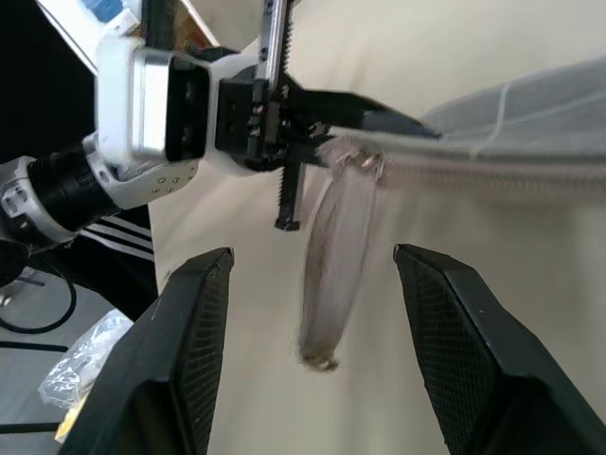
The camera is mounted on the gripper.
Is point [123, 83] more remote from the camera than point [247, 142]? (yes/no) no
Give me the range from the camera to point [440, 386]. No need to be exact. Along the camera's viewing axis, point [440, 386] is 75 millimetres out.
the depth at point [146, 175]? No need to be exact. Measured from the camera, point [146, 175] is 249 millimetres away.
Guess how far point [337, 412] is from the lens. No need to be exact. The range from the camera to point [337, 412] is 158 millimetres.
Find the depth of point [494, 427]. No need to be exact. Point [494, 427] has a depth from the camera of 61 millimetres.
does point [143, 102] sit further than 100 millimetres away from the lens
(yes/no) yes
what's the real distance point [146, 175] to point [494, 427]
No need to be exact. The direct distance between point [146, 175] and point [494, 427] works out to 241 millimetres.
